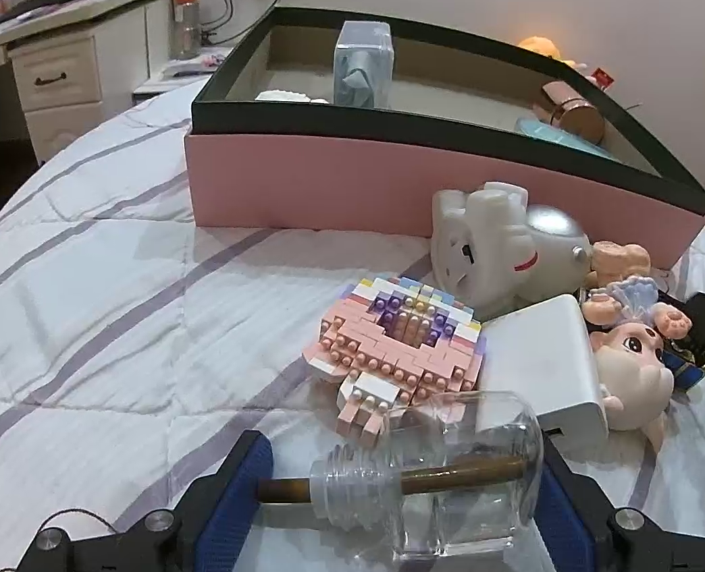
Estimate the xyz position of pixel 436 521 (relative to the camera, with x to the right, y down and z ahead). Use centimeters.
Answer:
(2.1, 6.1, 9.4)

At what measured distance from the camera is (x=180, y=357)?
0.432 feet

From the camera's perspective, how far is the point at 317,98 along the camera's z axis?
281 millimetres

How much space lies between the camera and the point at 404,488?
9.2 cm

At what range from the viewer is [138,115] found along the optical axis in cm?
25.3

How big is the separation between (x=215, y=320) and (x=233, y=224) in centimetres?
5.5

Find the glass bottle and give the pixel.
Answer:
(447, 483)

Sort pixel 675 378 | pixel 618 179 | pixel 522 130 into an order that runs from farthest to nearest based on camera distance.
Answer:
pixel 522 130
pixel 618 179
pixel 675 378

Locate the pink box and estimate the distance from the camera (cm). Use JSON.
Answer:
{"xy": [400, 180], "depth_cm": 17.0}

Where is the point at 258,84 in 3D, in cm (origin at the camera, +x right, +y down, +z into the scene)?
(-7.0, -14.7, 27.4)

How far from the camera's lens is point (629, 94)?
113.1 cm

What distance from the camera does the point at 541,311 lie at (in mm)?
132

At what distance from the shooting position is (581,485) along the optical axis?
76mm

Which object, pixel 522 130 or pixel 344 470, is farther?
pixel 522 130

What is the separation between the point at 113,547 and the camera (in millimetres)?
64

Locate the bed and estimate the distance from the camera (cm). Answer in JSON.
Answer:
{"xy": [83, 315], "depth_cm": 13.6}

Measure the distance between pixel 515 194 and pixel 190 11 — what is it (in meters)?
1.323

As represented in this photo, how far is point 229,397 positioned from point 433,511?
0.070 meters

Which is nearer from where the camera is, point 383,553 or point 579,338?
point 383,553

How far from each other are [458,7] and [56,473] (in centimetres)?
139.2
